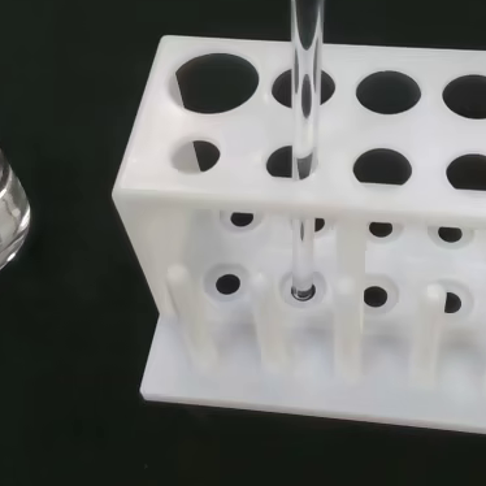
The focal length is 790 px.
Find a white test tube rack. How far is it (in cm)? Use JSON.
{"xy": [447, 268], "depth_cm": 31.7}
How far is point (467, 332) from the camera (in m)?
0.300
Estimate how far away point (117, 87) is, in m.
0.390
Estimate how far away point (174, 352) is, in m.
0.300
